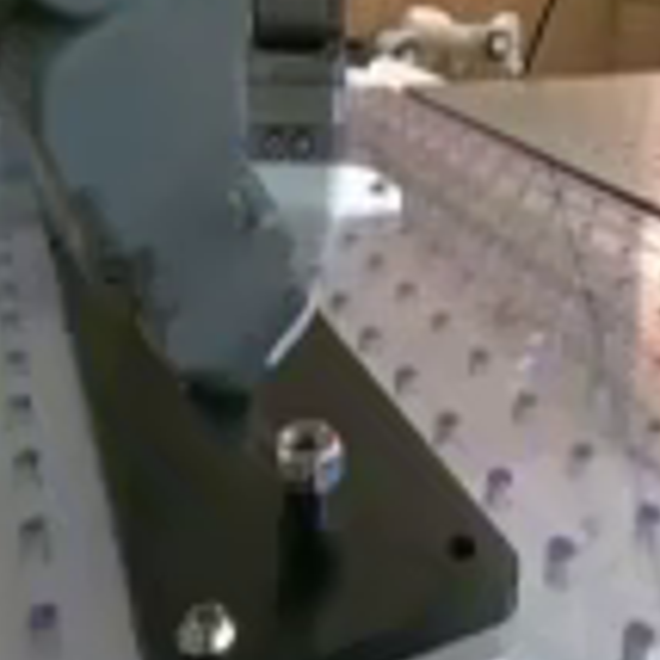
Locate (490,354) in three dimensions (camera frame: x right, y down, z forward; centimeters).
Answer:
(4.7, 0.5, 24.6)

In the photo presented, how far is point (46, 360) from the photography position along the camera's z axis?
0.25 meters

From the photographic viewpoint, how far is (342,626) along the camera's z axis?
0.487 ft

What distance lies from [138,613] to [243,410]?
0.06 meters

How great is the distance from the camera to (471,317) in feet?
0.88

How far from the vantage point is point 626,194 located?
0.39 meters

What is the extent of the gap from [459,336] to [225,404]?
0.262 feet

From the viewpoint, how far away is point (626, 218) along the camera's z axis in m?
0.35

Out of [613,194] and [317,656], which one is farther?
[613,194]

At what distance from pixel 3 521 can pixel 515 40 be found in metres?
2.85

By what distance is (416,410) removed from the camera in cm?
22.1

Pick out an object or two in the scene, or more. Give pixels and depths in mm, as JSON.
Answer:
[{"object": "smaller nut", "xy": [311, 453], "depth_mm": 162}]

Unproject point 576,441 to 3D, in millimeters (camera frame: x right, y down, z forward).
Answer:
(61, 21, 208)

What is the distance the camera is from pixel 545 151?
1.486ft

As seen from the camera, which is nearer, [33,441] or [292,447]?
[292,447]

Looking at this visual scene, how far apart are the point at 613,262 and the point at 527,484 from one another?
0.14m

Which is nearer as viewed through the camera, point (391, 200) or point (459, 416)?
point (459, 416)

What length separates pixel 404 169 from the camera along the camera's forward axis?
1.354 feet
